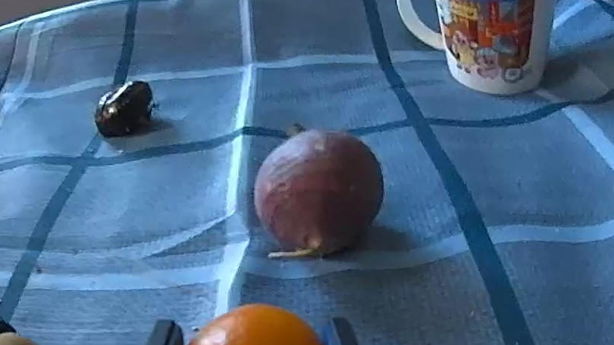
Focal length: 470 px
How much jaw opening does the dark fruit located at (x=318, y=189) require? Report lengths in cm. About 4.9 cm.
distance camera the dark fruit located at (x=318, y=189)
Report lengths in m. About 0.161 m.
